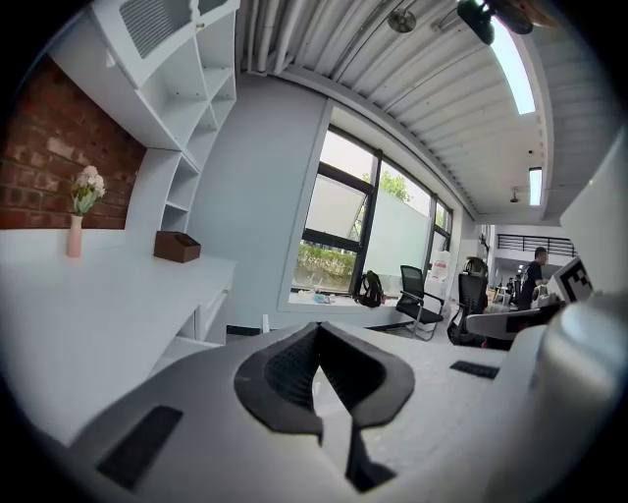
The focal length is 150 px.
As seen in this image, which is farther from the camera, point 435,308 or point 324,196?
point 435,308

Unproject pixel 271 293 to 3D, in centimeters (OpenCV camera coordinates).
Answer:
(-38.5, 38.1, 126.3)

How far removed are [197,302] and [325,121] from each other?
188.4 centimetres

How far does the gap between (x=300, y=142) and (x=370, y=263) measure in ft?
5.635

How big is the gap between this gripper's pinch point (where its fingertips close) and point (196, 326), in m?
0.415

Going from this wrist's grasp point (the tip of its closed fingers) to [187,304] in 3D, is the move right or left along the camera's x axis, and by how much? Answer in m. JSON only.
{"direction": "left", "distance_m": 0.305}

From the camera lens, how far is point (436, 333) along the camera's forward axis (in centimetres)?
195.0

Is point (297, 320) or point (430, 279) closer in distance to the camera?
point (297, 320)

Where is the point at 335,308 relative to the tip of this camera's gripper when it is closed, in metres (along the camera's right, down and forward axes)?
(0.212, 0.578, 1.419)

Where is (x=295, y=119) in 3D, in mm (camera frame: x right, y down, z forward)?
(-188, -1306, 1190)

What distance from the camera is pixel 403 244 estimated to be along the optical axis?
228.0 centimetres

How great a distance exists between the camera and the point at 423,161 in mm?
1928

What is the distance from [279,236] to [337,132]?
65.21 inches

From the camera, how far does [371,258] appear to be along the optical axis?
6.634 feet

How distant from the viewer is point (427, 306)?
6.850 ft

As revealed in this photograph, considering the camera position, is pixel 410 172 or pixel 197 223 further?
pixel 410 172

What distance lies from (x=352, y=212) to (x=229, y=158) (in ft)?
5.002

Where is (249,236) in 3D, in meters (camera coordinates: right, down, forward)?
(-0.526, -0.114, 1.142)

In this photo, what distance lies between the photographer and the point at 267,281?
48.83 inches

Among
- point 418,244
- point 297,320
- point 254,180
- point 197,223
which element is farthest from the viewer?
point 418,244

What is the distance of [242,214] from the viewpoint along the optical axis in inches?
43.37

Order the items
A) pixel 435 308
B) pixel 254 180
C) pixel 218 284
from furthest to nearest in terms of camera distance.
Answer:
pixel 435 308
pixel 254 180
pixel 218 284

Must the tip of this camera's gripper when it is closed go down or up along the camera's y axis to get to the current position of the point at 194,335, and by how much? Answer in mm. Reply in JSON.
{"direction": "down", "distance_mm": 182}

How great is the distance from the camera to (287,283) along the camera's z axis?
1313 mm

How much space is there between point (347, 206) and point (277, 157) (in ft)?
3.494

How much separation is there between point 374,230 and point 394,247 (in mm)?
529

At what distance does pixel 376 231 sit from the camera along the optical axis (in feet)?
6.627
